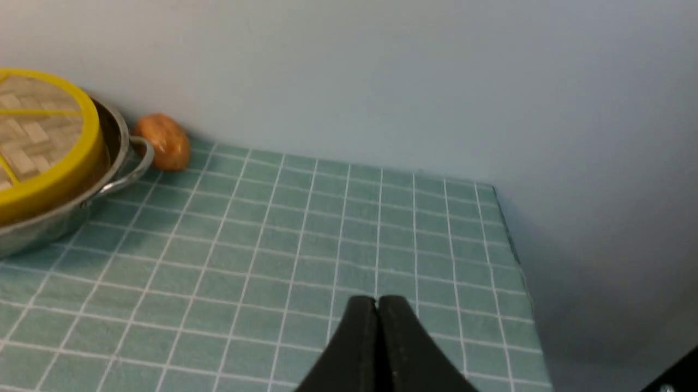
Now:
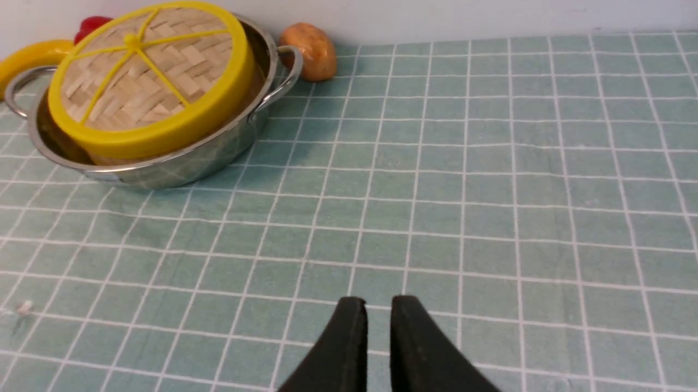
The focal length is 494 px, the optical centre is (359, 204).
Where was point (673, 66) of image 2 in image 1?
[470, 213]
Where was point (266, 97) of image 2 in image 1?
[107, 185]
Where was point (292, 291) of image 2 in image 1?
[93, 390]
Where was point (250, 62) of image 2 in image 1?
[97, 148]
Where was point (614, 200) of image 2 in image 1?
hidden
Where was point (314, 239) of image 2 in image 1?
[129, 335]
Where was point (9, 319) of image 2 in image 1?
out of view
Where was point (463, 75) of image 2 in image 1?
[306, 190]
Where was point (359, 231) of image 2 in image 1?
[178, 330]
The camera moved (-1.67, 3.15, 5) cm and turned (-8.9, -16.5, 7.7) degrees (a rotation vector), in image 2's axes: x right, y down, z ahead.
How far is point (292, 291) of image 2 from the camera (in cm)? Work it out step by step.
Match in image 1: (93, 390)
Lens distortion: small
Without the rotation = (93, 390) rotated by (8.9, 16.5, -7.7) degrees = (281, 314)
Shift in y = 314 − 291 = 23 px
Pixels from centre = 314 − 204 = 110 px
Depth = (focal length × move down − pixels from centre × move ahead) ÷ shift = (494 × 3.15 − 110 × 5) ÷ 23 = (1556.1 − 550) ÷ 23 = 1006.1 ÷ 23 = 43.7 cm
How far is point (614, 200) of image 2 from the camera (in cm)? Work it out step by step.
Match in image 1: hidden, so can't triangulate
Depth by eye ≈ 45.6 cm
